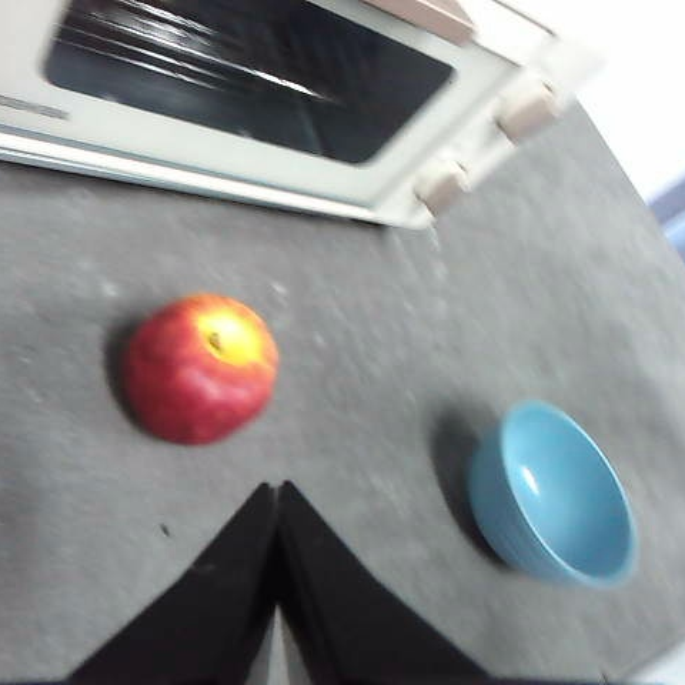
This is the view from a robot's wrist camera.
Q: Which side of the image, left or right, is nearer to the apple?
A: left
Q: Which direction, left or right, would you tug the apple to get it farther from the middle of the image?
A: left
